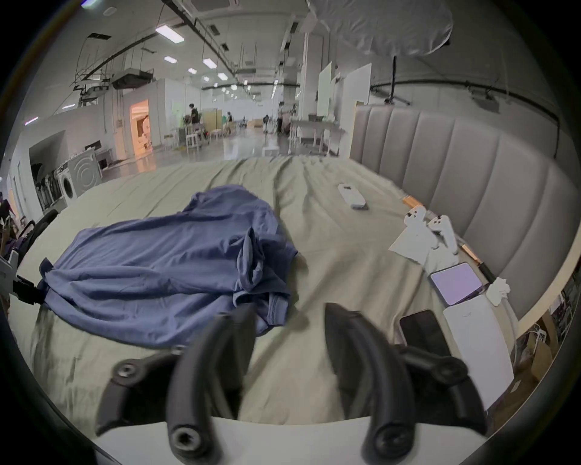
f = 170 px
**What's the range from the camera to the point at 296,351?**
6.3 inches

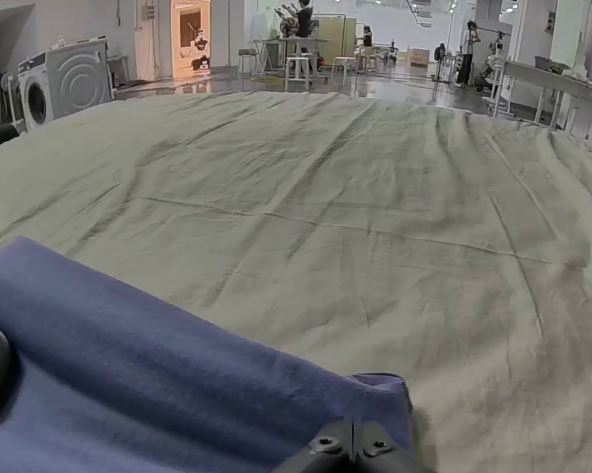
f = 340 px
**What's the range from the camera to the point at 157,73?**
268.8 inches

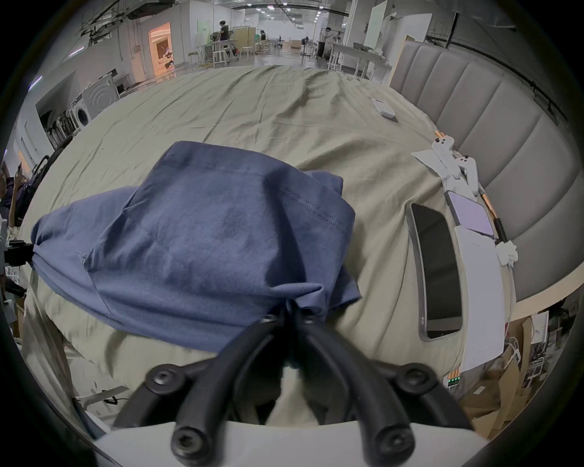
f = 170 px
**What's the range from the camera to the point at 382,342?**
4.7 inches

